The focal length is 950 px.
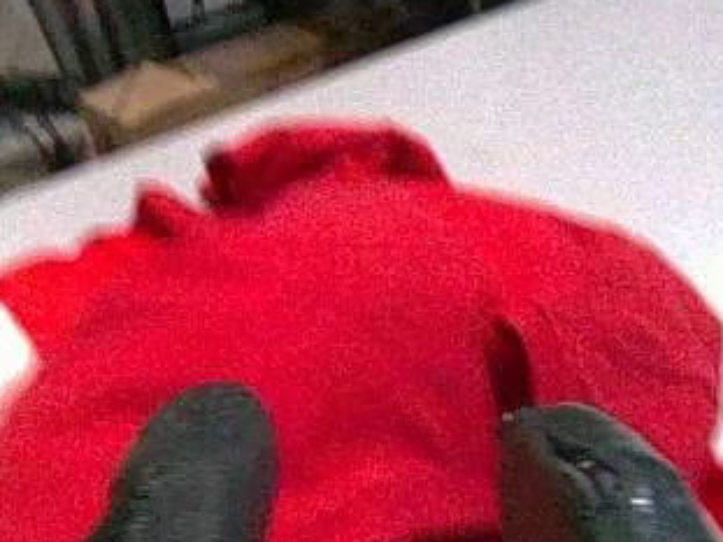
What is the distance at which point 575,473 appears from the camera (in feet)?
0.256

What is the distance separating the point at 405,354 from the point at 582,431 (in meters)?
0.123

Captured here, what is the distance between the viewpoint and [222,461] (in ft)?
0.262

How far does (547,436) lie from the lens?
0.282ft

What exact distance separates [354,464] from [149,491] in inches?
4.40

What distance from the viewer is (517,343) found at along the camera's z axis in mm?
241

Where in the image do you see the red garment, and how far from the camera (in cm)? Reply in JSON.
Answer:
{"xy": [370, 491], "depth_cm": 17.7}

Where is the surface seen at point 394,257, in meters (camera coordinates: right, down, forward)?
(0.007, -0.003, 0.228)

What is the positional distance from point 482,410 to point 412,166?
12.36 inches

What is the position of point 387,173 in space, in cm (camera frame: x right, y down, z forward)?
(1.3, -5.2, 52.0)

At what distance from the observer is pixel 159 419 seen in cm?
8.8

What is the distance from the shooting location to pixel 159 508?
71 millimetres

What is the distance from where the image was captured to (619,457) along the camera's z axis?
7.9 centimetres

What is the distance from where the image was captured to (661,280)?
31.3 cm
